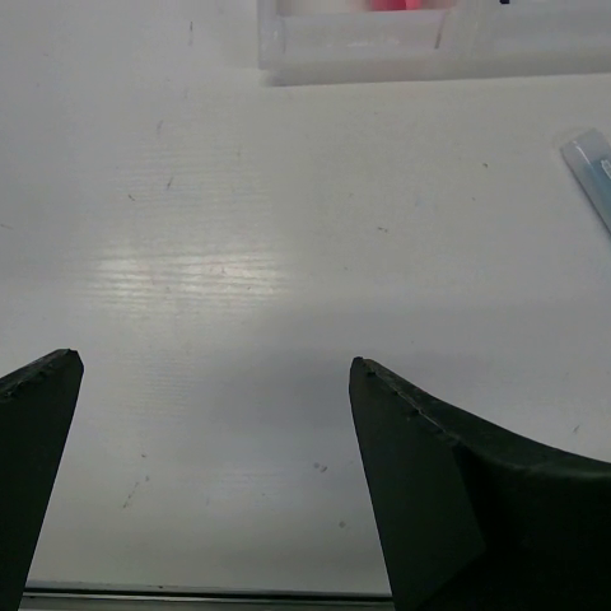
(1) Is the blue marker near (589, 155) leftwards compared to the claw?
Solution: No.
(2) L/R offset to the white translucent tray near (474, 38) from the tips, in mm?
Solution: Just about 144 mm right.
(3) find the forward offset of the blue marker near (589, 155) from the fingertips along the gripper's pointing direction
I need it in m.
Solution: 0.187 m or so.
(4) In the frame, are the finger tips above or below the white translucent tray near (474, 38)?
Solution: The finger tips appear below the white translucent tray near (474, 38) in the frame.
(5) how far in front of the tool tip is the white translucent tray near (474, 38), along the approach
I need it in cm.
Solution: Approximately 22.1 cm.
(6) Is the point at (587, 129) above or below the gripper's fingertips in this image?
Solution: The point at (587, 129) appears above the gripper's fingertips in the image.
